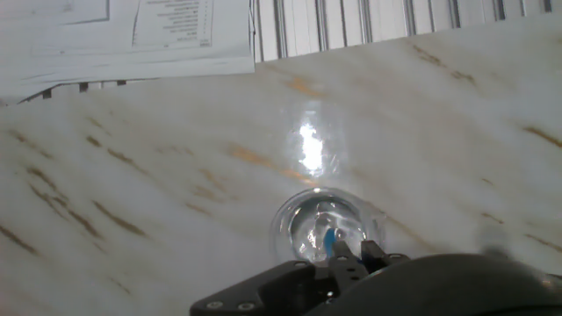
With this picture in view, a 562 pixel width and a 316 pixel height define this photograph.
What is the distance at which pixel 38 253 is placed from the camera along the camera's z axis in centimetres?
42.9

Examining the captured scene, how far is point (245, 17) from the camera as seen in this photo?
43.2 cm

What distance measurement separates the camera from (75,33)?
45.1cm

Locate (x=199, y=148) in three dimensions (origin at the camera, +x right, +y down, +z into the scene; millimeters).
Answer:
(-93, -12, 423)

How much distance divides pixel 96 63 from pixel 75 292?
0.249 metres

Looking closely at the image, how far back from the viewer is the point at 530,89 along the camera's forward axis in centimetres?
39.4

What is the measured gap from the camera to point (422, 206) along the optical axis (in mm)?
394

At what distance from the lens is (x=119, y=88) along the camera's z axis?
0.440 m

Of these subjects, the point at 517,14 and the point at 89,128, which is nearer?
the point at 517,14

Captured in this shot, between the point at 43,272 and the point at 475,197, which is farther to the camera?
the point at 43,272

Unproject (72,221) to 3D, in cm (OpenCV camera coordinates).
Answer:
(-23.0, 6.7, 42.9)

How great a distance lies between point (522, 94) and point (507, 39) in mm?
57

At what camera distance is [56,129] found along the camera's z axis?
0.442 metres

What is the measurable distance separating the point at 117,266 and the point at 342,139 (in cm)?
27.1

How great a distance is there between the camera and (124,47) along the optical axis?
0.444 metres

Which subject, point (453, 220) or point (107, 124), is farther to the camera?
point (107, 124)

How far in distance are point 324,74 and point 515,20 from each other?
7.83 inches

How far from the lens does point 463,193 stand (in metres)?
0.391

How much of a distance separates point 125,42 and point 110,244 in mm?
221

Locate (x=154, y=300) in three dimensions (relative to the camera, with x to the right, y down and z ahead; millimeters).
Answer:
(-136, 145, 411)

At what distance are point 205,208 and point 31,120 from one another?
0.225 metres
